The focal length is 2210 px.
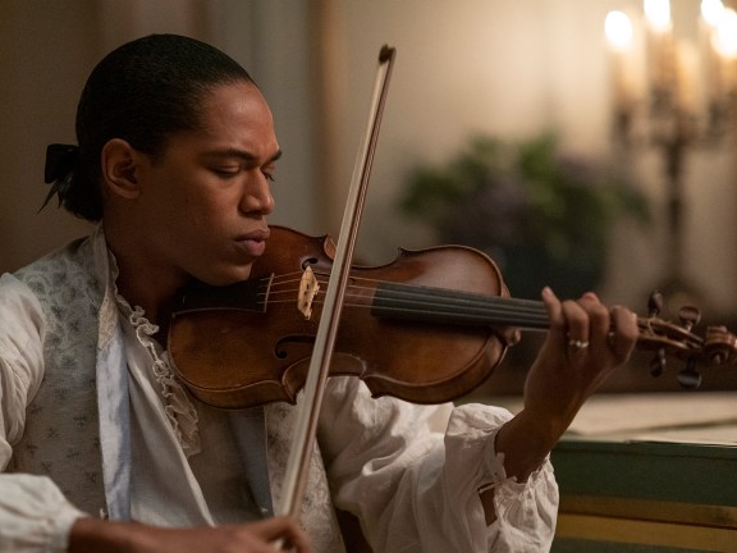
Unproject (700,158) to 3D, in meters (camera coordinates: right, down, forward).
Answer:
(0.95, -0.34, 6.36)

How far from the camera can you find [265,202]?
7.74 feet

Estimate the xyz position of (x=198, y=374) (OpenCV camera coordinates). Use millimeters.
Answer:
(-176, 102, 2289)

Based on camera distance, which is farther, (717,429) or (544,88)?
(544,88)

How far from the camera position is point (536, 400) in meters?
2.15

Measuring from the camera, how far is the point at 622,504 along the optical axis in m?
2.90

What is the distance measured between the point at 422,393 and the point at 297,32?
2.98 metres

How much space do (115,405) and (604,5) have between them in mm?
4111

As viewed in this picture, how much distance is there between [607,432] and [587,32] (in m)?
3.21

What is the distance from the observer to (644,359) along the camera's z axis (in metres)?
5.60

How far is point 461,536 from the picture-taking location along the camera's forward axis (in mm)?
2361

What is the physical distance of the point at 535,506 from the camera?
2.41 m

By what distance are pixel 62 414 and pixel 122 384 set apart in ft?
0.23

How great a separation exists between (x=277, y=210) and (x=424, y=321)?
99.4 inches

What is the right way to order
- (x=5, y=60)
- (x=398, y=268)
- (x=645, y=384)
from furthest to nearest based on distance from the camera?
(x=645, y=384) > (x=5, y=60) > (x=398, y=268)

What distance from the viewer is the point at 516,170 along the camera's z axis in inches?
231

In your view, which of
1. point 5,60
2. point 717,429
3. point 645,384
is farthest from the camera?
point 645,384

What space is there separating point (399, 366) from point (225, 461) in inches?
15.9

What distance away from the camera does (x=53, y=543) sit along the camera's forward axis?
1.81 metres

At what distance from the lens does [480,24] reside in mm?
5966

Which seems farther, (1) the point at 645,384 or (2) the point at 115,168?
(1) the point at 645,384

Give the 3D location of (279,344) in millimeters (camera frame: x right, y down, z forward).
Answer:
(-92, 71, 2290)

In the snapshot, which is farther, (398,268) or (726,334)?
(398,268)
